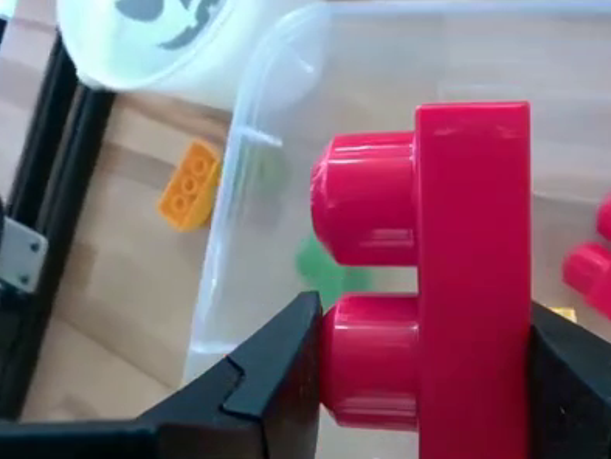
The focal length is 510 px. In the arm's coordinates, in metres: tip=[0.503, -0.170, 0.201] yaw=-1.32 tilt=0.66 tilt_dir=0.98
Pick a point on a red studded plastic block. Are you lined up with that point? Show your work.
Red studded plastic block: at (436, 292)
Spot straight below the gripper: (419, 321)
Offset right in the picture ≈ 0.012 m
Offset up in the picture ≈ 0.006 m
Picture right, in the arm's axes = (cos(yaw), sin(yaw)) = (cos(-1.32), sin(-1.32)) = (0.248, -0.969)
Picture up, in the arm's axes = (-sin(yaw), cos(yaw)) = (0.969, 0.248)
Move = offset right × picture right + offset up × picture up = 0.012 × (0.248, -0.969) + 0.006 × (0.969, 0.248) = (0.009, -0.010) m
New position = tip + move = (0.503, -0.170) + (0.009, -0.010) = (0.512, -0.180) m
Distance to move = √(0.009² + (-0.010)²) = 0.013 m
Lined up (within 0.02 m)? 0.013 < 0.02, so yes
